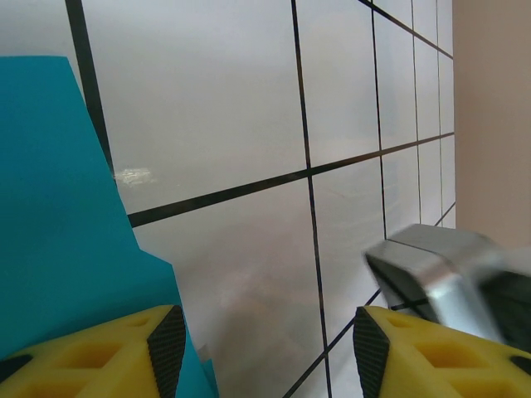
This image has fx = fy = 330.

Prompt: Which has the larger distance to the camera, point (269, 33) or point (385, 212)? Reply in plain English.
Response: Looks like point (385, 212).

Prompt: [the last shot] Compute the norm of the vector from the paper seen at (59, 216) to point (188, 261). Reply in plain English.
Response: approx 1.7 inches

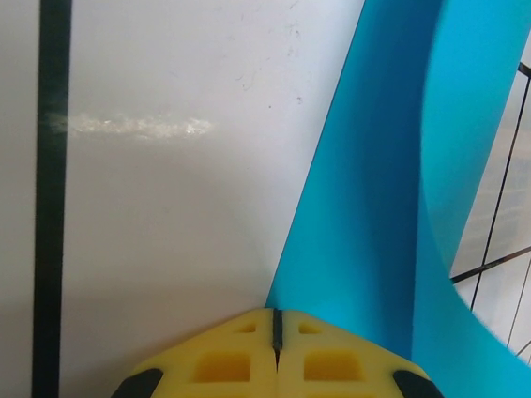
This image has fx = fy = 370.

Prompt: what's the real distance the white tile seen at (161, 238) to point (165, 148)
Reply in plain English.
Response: About 0.7 inches.

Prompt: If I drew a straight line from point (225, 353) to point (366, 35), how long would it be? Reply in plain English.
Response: My estimate is 3.1 inches.

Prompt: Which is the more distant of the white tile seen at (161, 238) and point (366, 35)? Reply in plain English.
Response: Point (366, 35), it's more distant.

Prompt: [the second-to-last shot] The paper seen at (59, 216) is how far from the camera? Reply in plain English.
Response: Its depth is about 3.0 inches.

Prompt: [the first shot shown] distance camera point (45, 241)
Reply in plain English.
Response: About 3.0 inches.

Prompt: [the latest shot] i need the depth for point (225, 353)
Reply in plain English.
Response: Around 2.8 inches.

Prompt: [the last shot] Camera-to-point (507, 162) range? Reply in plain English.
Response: It's 7.2 inches away.

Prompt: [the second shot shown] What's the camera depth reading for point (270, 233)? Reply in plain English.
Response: It's 3.5 inches away.

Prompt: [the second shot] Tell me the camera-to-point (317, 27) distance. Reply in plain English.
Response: Approximately 3.2 inches.

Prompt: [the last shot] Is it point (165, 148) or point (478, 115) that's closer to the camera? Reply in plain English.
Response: Looks like point (165, 148).

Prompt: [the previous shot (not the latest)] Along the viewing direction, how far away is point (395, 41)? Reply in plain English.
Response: Maybe 10.2 inches.

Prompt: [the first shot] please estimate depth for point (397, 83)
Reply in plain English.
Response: 10.5 inches.

